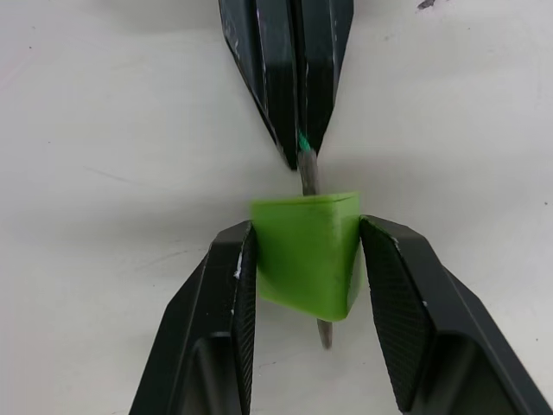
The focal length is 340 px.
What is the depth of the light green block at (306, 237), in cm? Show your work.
Physical span ≈ 3.1 cm
Edge pixels: (304, 196), (312, 314)
Span in pixels = √((312 − 304)² + (314 − 196)²) = 118 px
Distance = focal length × physical span / span in pixels = 340 × 3.1 / 118 = 8.9 cm
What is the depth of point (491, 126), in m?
0.11
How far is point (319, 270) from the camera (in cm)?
8.5
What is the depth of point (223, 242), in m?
0.08
